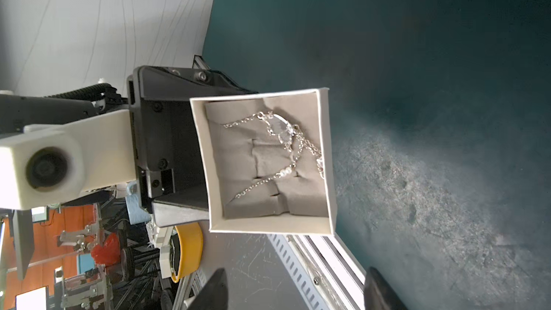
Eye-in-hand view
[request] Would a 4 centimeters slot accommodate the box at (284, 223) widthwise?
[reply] no
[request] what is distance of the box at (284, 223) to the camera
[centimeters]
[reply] 14
